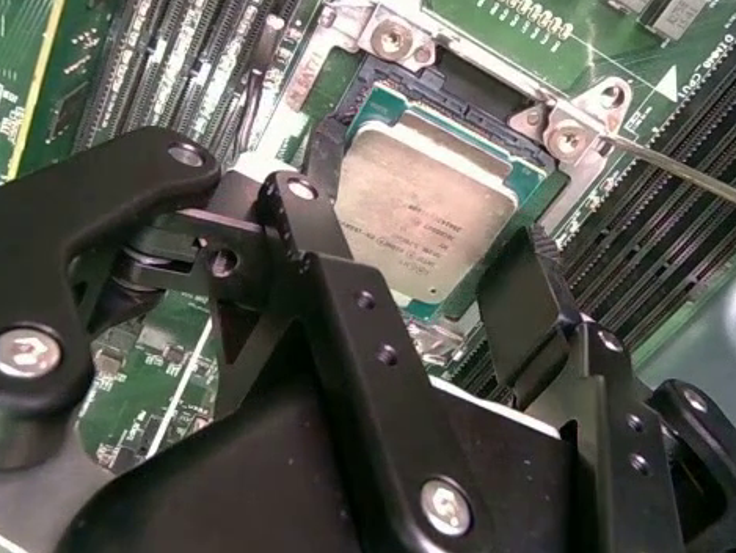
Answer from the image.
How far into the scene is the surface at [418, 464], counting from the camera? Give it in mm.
Its depth is about 68 millimeters.
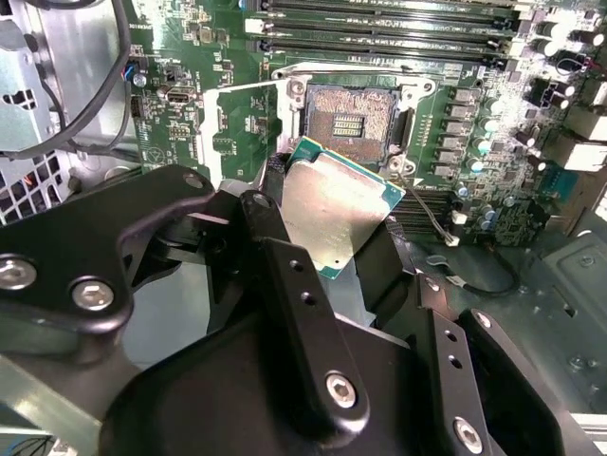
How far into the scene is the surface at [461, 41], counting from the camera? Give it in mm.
Its depth is about 220 millimeters.
